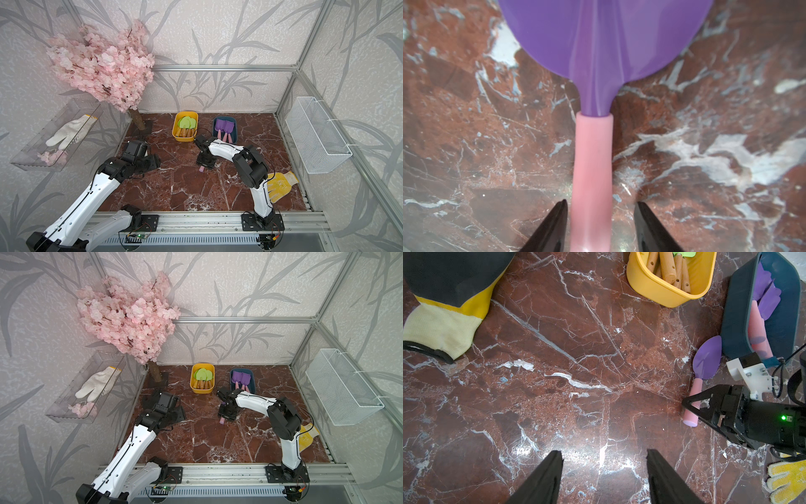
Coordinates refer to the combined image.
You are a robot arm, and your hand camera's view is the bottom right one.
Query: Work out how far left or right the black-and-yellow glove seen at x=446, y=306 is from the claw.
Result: Left by 22.7 cm.
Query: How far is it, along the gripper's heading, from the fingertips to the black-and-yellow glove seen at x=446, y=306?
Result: About 16.3 cm.
